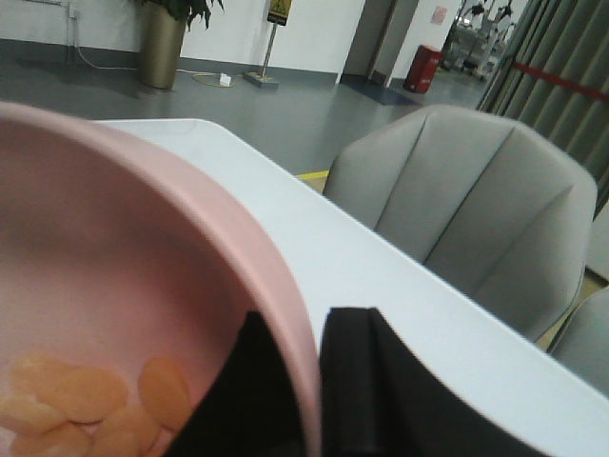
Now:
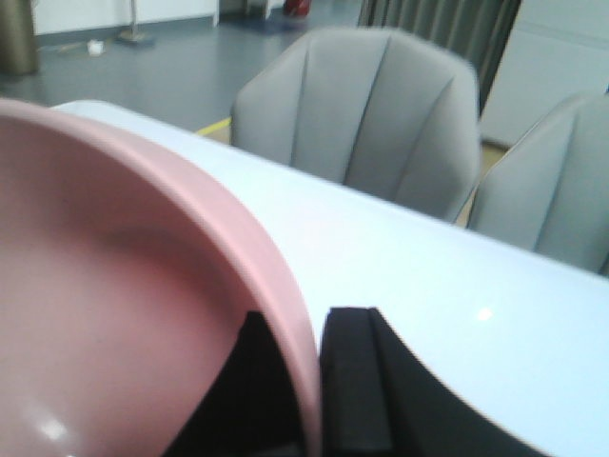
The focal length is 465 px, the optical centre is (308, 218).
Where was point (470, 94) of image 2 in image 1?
[587, 209]
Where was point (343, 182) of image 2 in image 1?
[424, 262]
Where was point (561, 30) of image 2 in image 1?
out of view
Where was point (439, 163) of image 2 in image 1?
[535, 272]
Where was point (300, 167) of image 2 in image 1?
[383, 234]
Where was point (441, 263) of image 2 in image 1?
[516, 384]
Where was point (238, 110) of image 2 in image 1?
[338, 166]
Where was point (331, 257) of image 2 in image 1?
hidden
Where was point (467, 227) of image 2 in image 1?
[548, 351]
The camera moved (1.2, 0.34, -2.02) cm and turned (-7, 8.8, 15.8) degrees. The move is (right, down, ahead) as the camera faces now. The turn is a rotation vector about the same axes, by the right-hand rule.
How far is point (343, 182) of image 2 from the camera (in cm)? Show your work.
Same point in image 1: (424, 262)
Lens distortion: small
With the camera's turn undone = (424, 262) rotated by (7, -8.8, -15.8) degrees = (351, 183)
Parallax in x = 351 - 343 = 8 px, too small to triangulate
Depth by eye ~ 99.0 cm
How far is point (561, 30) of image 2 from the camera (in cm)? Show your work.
Same point in image 1: out of view, so can't triangulate
Depth by eye ~ 234.6 cm
